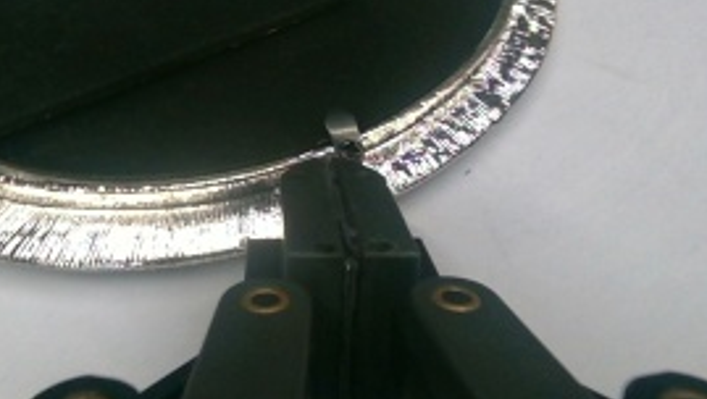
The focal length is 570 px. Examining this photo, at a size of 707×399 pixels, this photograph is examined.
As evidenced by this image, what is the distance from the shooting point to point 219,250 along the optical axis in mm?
91

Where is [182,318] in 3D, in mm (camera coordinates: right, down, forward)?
(-30, 21, 97)

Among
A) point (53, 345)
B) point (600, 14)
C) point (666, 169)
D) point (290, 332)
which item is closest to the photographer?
point (290, 332)

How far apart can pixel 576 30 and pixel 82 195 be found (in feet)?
0.425

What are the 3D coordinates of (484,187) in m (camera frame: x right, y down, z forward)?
(0.028, -0.003, 0.128)

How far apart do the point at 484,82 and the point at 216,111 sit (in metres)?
0.052

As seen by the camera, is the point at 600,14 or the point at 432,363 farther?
the point at 600,14

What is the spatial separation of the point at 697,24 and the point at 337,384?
0.482 ft

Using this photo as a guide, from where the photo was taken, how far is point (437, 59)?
0.378ft

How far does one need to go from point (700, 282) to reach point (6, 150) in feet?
0.444

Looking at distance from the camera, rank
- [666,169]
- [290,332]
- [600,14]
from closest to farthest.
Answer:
[290,332] → [666,169] → [600,14]

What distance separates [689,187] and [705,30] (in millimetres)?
53

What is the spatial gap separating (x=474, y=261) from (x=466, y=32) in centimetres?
4.7

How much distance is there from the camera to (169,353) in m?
0.100

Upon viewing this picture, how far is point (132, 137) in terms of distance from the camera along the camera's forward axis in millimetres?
96

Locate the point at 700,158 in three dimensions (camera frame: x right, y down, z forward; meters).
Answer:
(0.079, -0.010, 0.142)

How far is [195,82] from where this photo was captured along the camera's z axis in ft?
0.343

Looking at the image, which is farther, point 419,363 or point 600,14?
point 600,14

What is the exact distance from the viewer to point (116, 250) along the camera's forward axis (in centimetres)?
9.0

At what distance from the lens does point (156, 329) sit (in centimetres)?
10.0

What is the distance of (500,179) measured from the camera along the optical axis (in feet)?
0.425

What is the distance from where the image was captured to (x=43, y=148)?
9.1 cm
